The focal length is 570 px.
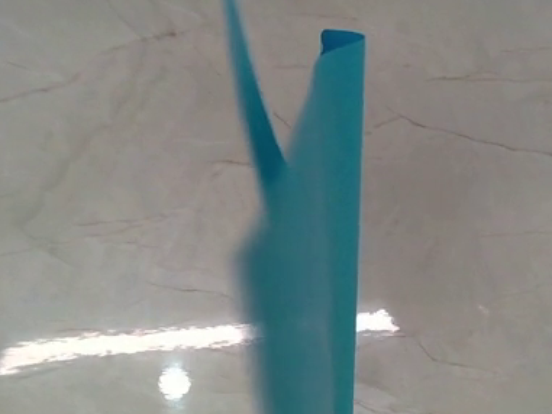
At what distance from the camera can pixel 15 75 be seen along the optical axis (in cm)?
19.9

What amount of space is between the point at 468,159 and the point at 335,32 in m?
0.066

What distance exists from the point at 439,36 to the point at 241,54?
6.8cm

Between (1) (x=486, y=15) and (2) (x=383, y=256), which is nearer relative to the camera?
(1) (x=486, y=15)

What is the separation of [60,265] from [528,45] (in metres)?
0.187

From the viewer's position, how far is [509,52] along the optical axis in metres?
0.197

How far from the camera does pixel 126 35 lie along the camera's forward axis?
19.6cm

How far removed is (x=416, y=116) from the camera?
0.664 ft

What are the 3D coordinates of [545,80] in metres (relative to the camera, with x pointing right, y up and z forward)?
(0.097, 0.046, 0.199)

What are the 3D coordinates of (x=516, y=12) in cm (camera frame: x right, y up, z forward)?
(8.3, 6.7, 19.4)

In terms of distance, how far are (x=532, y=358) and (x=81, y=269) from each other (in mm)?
184

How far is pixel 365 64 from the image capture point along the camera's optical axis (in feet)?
0.650

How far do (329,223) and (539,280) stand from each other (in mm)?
88

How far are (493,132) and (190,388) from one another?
0.505 ft

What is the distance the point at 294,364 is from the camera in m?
0.228

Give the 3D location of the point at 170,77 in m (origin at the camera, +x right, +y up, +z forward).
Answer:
(-0.035, 0.044, 0.199)

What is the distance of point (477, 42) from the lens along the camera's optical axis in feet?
0.644

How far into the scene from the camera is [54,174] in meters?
0.207

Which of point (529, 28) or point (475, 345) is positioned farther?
point (475, 345)

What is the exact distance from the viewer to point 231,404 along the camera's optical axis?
0.231 meters

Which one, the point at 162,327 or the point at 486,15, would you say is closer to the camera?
the point at 486,15
